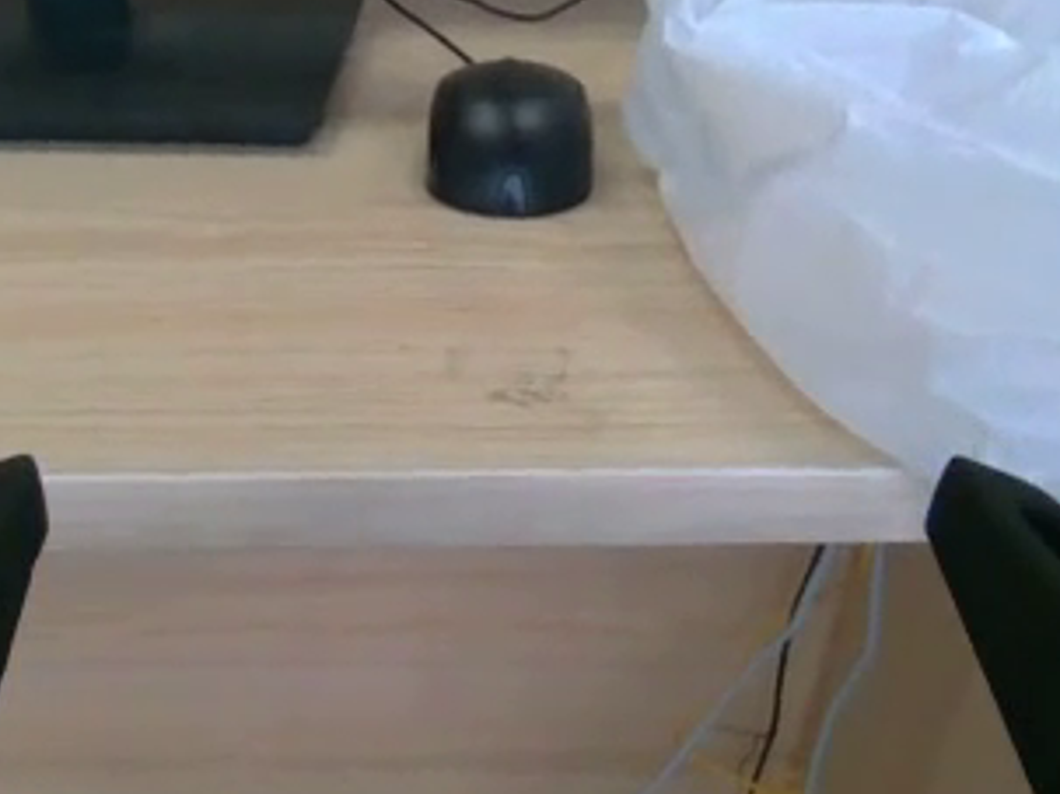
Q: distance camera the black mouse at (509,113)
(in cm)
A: 32.9 cm.
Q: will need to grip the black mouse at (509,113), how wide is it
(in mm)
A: 48 mm.
